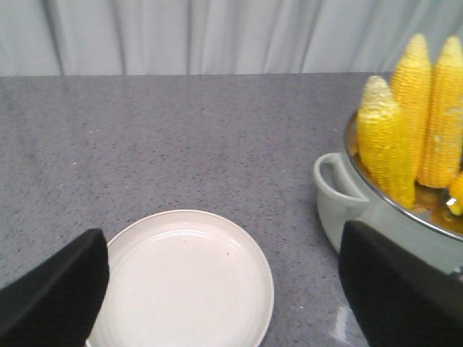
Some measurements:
Question: The cob @ <410, 81>: how far in front of the fingers, along the direction the hand points?
Answer: 30.2 cm

Question: How far do I shift left or right to line up with the pot?
Answer: right: 17.7 cm

Question: Is the cob @ <410, 81> sitting left or right of the fingertips?
Answer: right

Question: Exercise: find the lateral displacement from the fingertips to the corn @ <385, 152>.
Answer: right: 15.9 cm

Question: How far off is the cream plate from the hand's fingertips?
Answer: 29.7 cm

Question: What is the projected distance from the fingertips to the corn @ <385, 152> along the approach direction?
Answer: 22.3 cm

Question: gripper pushed 28 cm where it points... still short of the pot? (Y/N)
Answer: N

